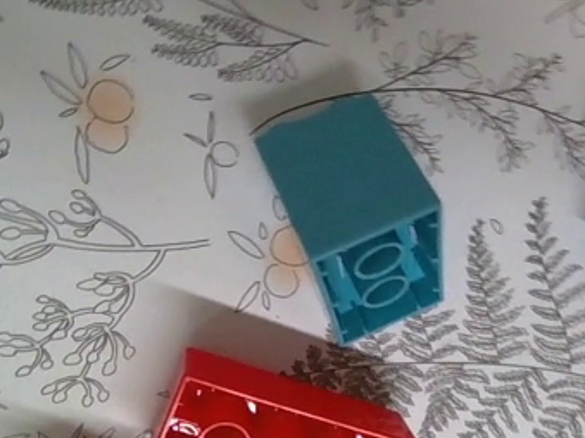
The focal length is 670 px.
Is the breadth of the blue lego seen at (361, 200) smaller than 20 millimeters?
Nope.
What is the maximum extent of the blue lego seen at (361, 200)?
59 millimeters.
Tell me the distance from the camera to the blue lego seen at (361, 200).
150 millimeters.
